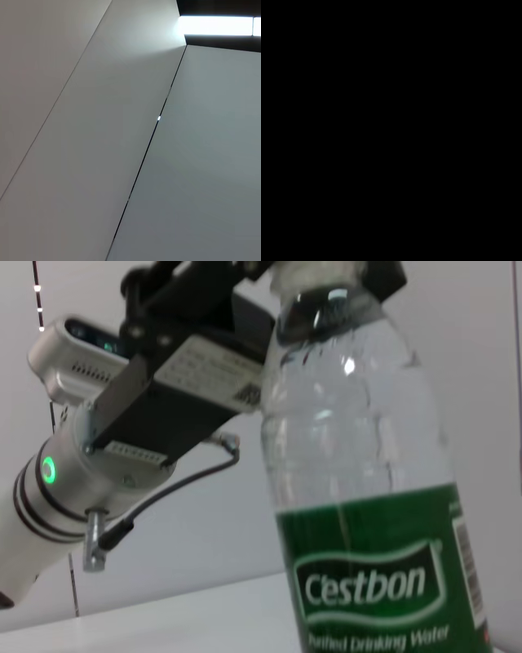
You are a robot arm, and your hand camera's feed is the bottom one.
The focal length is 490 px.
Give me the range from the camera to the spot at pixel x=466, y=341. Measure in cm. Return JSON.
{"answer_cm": 53.4}
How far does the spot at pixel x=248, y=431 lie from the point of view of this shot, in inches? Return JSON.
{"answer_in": 32.2}
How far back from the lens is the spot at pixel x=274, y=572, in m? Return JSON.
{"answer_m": 0.827}
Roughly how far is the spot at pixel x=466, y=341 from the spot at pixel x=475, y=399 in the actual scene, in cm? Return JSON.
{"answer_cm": 6.3}
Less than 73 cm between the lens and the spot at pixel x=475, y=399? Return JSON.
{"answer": true}
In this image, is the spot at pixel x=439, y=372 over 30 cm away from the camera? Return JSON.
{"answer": true}
